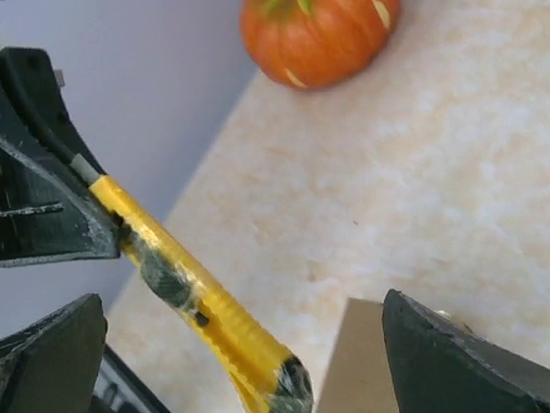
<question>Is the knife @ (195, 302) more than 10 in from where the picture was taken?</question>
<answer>No</answer>
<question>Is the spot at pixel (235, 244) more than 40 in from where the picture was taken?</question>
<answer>No</answer>
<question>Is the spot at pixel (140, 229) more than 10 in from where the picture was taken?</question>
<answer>No</answer>
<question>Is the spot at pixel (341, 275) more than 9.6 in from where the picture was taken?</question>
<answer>Yes</answer>
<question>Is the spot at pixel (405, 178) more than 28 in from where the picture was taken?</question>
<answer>No</answer>
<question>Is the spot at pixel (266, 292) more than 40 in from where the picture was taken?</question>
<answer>No</answer>
